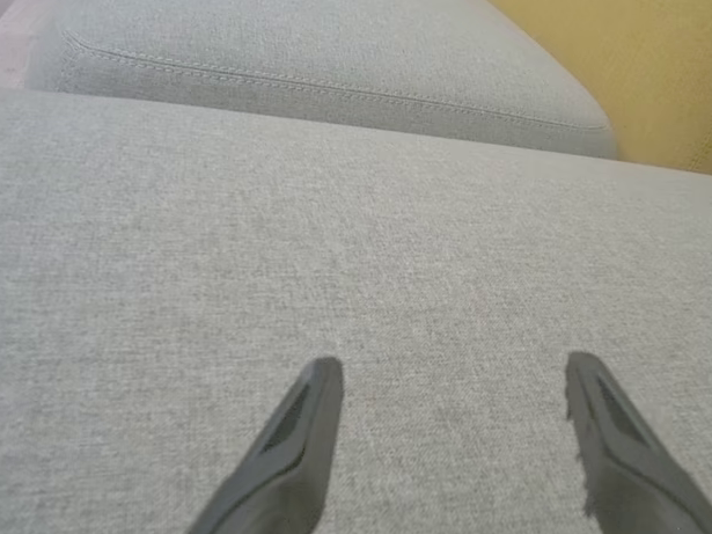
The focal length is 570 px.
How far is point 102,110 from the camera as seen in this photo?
0.300m

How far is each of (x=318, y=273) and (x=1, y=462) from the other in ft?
0.339

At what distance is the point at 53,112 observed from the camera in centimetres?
28.6

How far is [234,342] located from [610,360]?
0.125m

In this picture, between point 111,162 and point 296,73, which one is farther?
point 296,73

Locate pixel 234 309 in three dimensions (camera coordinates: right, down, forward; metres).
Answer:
(-0.036, 0.013, 0.181)

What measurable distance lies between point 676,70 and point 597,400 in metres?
0.619

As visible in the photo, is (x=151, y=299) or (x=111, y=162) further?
(x=111, y=162)

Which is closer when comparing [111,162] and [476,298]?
[476,298]

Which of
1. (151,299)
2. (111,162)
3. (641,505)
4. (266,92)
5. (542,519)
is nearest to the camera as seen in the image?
(641,505)

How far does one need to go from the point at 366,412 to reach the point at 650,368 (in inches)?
4.20

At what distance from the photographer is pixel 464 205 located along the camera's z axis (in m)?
0.265

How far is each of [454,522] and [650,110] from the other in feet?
2.014

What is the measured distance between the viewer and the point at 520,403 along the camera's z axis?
6.48 inches

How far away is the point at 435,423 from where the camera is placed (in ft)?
0.508

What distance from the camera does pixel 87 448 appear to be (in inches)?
5.42

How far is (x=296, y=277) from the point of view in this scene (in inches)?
7.82

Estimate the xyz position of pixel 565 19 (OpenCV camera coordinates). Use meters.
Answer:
(0.288, -0.343, 0.775)

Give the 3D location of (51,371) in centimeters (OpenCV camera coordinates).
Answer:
(-7.7, 2.7, 15.4)

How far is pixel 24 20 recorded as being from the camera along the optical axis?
4.542ft

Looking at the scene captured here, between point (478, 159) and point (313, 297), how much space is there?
173 mm

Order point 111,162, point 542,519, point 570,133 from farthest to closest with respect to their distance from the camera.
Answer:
point 570,133 > point 111,162 > point 542,519

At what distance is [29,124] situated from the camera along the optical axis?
0.271 m
